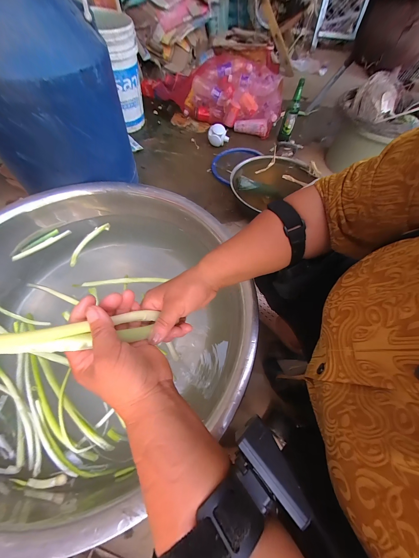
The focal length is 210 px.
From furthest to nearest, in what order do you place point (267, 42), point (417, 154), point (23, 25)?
1. point (267, 42)
2. point (23, 25)
3. point (417, 154)

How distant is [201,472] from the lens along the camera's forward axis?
5.97 inches

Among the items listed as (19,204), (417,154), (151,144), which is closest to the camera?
(417,154)

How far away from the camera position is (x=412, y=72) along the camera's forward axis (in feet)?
4.980

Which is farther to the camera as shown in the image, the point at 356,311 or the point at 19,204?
the point at 19,204

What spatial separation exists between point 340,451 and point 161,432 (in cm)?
13.9

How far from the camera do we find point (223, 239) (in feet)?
1.852

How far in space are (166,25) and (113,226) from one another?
1689mm

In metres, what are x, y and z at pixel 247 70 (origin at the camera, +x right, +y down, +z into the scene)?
(0.199, -1.102, 1.089)

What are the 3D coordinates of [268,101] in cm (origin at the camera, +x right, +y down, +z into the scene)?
(32.0, -95.9, 111.7)

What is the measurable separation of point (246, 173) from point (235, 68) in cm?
76.8

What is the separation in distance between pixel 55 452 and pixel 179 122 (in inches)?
59.26

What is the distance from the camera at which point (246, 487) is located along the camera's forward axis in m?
0.159

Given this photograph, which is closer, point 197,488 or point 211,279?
point 197,488

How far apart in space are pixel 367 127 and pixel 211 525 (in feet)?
4.046

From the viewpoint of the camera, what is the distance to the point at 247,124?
44.91 inches

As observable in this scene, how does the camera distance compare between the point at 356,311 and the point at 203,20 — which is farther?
the point at 203,20

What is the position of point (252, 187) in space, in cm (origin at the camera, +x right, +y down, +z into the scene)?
(17.0, -35.9, 80.5)

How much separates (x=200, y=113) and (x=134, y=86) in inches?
14.05

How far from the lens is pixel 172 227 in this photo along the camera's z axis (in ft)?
2.203

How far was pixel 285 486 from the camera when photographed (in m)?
0.160

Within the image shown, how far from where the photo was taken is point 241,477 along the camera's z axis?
0.537ft

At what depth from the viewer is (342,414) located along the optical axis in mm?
168
